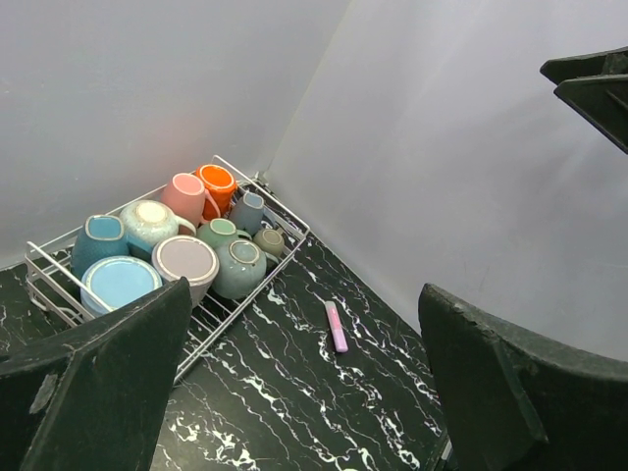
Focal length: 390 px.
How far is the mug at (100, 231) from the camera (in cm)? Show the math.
Actual span ~ 6.5 cm
Opposite edges: (94, 214), (109, 256)
Apparent span = sqrt((109 - 94)**2 + (256 - 214)**2) = 45 px
Distance = focal length * actual span / apparent span = 390 * 6.5 / 45 = 56.3 cm
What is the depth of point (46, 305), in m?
0.583
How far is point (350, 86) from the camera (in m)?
0.858
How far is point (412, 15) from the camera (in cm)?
72.9
